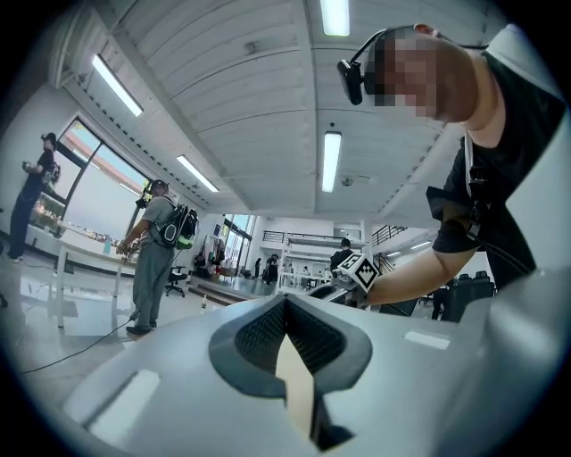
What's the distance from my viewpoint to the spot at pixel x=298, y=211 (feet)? about 12.7 ft
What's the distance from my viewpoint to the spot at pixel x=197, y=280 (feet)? about 12.2 ft
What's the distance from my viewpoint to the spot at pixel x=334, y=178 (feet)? about 6.6 ft
